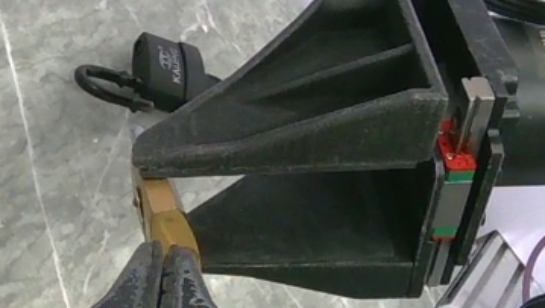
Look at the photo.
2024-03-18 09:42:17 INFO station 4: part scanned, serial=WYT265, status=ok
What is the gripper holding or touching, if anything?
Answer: A yellowish-brown block
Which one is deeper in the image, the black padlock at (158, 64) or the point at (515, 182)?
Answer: the black padlock at (158, 64)
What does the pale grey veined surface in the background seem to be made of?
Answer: Marble or marble-look tile
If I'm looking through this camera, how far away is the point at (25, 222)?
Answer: 34.7 cm
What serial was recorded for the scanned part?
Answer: WYT265
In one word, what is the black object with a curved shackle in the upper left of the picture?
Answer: Padlock
